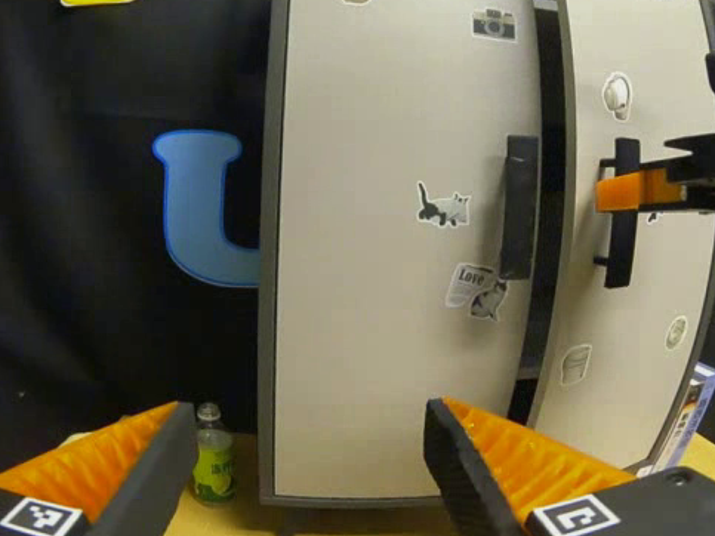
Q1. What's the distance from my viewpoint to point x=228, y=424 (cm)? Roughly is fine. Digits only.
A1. 93

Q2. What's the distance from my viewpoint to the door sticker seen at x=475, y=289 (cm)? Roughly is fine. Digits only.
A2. 47

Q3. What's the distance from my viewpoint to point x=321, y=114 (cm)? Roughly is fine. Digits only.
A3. 42

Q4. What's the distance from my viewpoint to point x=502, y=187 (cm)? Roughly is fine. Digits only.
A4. 44

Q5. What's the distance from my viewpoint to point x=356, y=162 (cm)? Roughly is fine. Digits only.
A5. 43

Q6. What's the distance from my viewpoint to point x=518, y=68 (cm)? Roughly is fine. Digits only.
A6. 41

